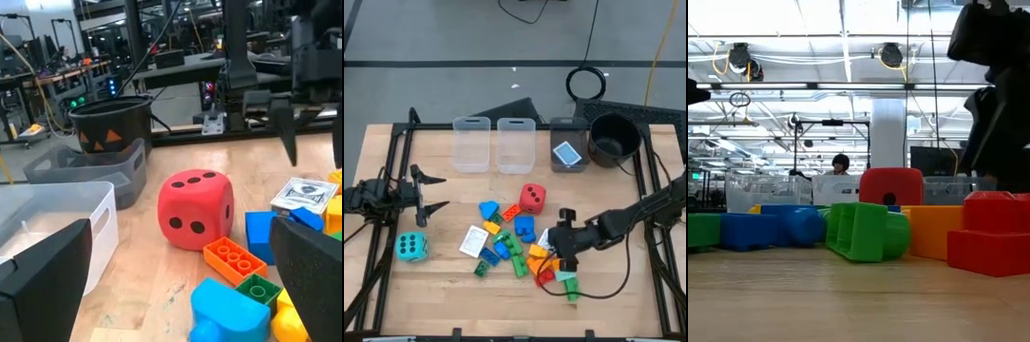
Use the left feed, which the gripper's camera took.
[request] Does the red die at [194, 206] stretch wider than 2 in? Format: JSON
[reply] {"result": true}
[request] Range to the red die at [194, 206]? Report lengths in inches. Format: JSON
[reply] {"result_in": 13.8}
